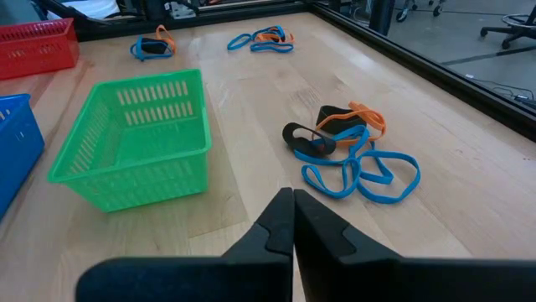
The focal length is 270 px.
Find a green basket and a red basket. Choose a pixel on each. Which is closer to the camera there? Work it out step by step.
Green basket: at (131, 164), depth ≈ 19.3 cm
Red basket: at (39, 50), depth ≈ 43.4 cm
Compare the depths: 19.3 < 43.4
Closer to the camera: green basket
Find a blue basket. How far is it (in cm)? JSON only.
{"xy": [21, 137], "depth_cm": 25.6}
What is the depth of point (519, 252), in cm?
18.8
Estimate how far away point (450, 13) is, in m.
3.44
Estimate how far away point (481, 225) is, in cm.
20.5
